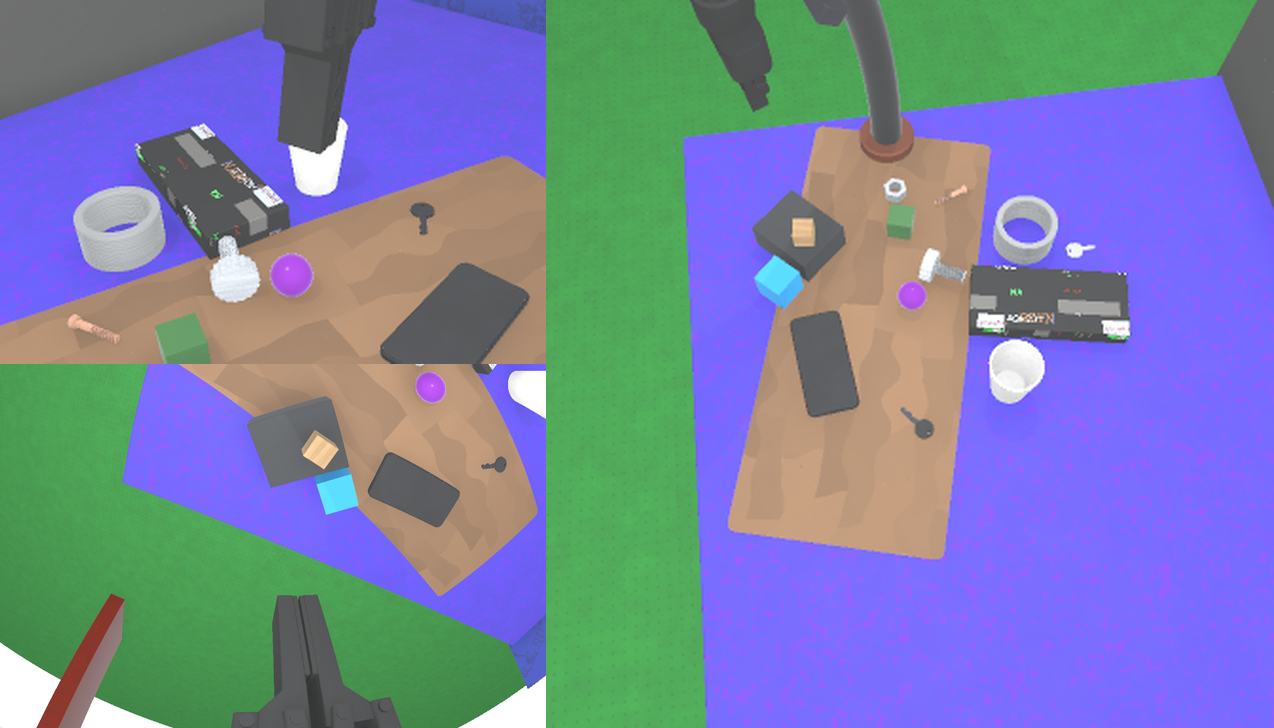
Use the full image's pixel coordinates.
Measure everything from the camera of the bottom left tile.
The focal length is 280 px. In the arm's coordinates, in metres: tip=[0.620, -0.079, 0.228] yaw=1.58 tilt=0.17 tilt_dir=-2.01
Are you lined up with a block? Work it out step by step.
Block: pixel (319, 450)
Where the gripper would land: (288, 448)
Offset right in the picture ≈ 0.033 m
Offset up in the picture ≈ 0.010 m
Picture right, in the arm's axes = (cos(yaw), sin(yaw)) = (cos(1.58), sin(1.58)) = (-0.009, 1.000)
Picture up, in the arm's axes = (-sin(yaw), cos(yaw)) = (-1.000, -0.009)
Move = offset right × picture right + offset up × picture up = 0.033 × (-0.009, 1.000) + 0.010 × (-1.000, -0.009) = (-0.010, 0.033) m
New position = tip + move = (0.620, -0.079) + (-0.010, 0.033) = (0.610, -0.046) m
Length of the move = √((-0.010)² + 0.033²) = 0.034 m
Lined up (within 0.02 m)? 0.034 ≥ 0.02, so no
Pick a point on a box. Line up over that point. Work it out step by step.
Box: pixel (291, 436)
Where the gripper would land: (288, 448)
Offset right in the picture ≈ 0.002 m
Offset up in the picture ≈ 0.015 m
Picture right, in the arm's axes = (cos(yaw), sin(yaw)) = (cos(1.58), sin(1.58)) = (-0.009, 1.000)
Picture up, in the arm's axes = (-sin(yaw), cos(yaw)) = (-1.000, -0.009)
Move = offset right × picture right + offset up × picture up = 0.002 × (-0.009, 1.000) + 0.015 × (-1.000, -0.009) = (-0.015, 0.002) m
New position = tip + move = (0.620, -0.079) + (-0.015, 0.002) = (0.605, -0.077) m
Length of the move = √((-0.015)² + 0.002²) = 0.015 m
Lined up before the move (within 0.02 m)? 0.015 < 0.02, so yes
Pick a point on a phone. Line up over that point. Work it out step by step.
Phone: pixel (412, 490)
Where the gripper would land: (288, 448)
Offset right in the picture ≈ 0.200 m
Offset up in the picture ≈ -0.048 m
Picture right, in the arm's axes = (cos(yaw), sin(yaw)) = (cos(1.58), sin(1.58)) = (-0.009, 1.000)
Picture up, in the arm's axes = (-sin(yaw), cos(yaw)) = (-1.000, -0.009)
Move = offset right × picture right + offset up × picture up = 0.200 × (-0.009, 1.000) + (-0.048) × (-1.000, -0.009) = (0.046, 0.200) m
New position = tip + move = (0.620, -0.079) + (0.046, 0.200) = (0.666, 0.121) m
Length of the move = √(0.046² + 0.200²) = 0.205 m
Lined up before the move (within 0.02 m)? 0.205 ≥ 0.02, so no
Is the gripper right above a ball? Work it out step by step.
Ball: pixel (430, 386)
Where the gripper would land: (288, 448)
Offset right in the picture ≈ 0.173 m
Offset up in the picture ≈ 0.108 m
Picture right, in the arm's axes = (cos(yaw), sin(yaw)) = (cos(1.58), sin(1.58)) = (-0.009, 1.000)
Picture up, in the arm's axes = (-sin(yaw), cos(yaw)) = (-1.000, -0.009)
Move = offset right × picture right + offset up × picture up = 0.173 × (-0.009, 1.000) + 0.108 × (-1.000, -0.009) = (-0.110, 0.172) m
New position = tip + move = (0.620, -0.079) + (-0.110, 0.172) = (0.510, 0.093) m
Length of the move = √((-0.110)² + 0.172²) = 0.204 m
Lined up (within 0.02 m)? 0.204 ≥ 0.02, so no
